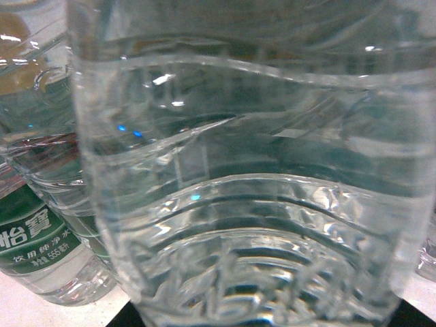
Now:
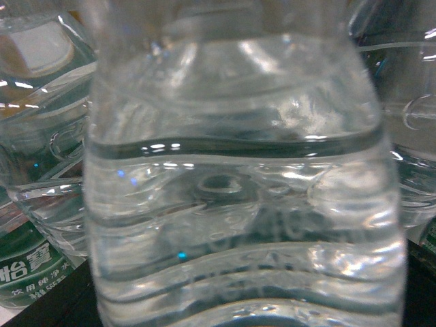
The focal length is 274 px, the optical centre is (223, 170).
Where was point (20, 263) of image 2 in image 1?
[19, 229]
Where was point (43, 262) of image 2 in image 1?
[42, 229]
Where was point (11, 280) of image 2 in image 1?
[11, 246]
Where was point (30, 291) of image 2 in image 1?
[31, 258]
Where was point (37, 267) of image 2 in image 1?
[36, 233]
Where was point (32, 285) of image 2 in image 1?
[33, 252]
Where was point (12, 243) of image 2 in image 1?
[9, 207]
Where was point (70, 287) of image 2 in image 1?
on the gripper
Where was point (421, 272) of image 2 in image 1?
on the gripper
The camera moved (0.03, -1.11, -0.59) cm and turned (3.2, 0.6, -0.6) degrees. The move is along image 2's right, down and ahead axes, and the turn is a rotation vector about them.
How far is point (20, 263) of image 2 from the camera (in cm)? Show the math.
Match in image 1: (19, 229)
Lens distortion: small
Corrected for the turn = (19, 229) rotated by (-3.2, -0.6, 0.6) degrees = (11, 244)
Disparity in y = 244 − 263 = -19 px
Pixels from centre = 244 − 170 = 74 px
Depth = (focal length × move down − pixels from centre × move ahead) ÷ disparity = (274 × (-1.11) − 74 × (-0.59)) ÷ (-19) = (-304.14 − (-43.66)) ÷ (-19) = -260.48 ÷ (-19) = 13.7 cm
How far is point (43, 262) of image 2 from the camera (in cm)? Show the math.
Match in image 1: (42, 229)
Lens distortion: small
Corrected for the turn = (42, 229) rotated by (-3.2, -0.6, 0.6) degrees = (35, 244)
Disparity in y = 244 − 262 = -18 px
Pixels from centre = 244 − 170 = 74 px
Depth = (focal length × move down − pixels from centre × move ahead) ÷ disparity = (274 × (-1.11) − 74 × (-0.59)) ÷ (-18) = (-304.14 − (-43.66)) ÷ (-18) = -260.48 ÷ (-18) = 14.5 cm
